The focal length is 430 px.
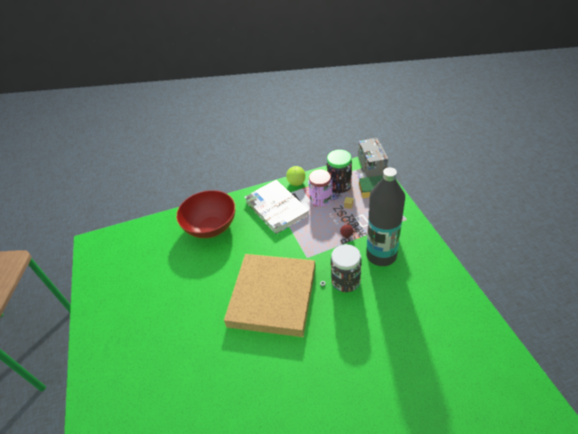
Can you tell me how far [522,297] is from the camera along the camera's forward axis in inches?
78.34

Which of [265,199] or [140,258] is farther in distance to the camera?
[265,199]

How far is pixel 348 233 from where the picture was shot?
4.177 feet

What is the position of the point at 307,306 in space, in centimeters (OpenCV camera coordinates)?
(4.8, 23.3, 112.2)

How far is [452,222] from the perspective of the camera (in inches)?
91.90

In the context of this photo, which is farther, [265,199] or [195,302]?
[265,199]

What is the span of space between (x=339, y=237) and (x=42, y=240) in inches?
78.89

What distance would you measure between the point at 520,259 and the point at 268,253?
147.3 centimetres

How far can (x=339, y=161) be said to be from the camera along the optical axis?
1354mm

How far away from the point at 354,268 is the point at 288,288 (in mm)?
185

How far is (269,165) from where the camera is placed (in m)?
2.81

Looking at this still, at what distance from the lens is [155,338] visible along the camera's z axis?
1124 millimetres

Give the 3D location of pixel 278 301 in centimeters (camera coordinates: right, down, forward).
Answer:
(-2.7, 22.0, 112.6)

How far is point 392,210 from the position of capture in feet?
3.46

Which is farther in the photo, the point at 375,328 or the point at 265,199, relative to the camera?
the point at 265,199

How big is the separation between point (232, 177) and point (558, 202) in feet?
6.18

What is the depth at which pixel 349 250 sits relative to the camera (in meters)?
1.12
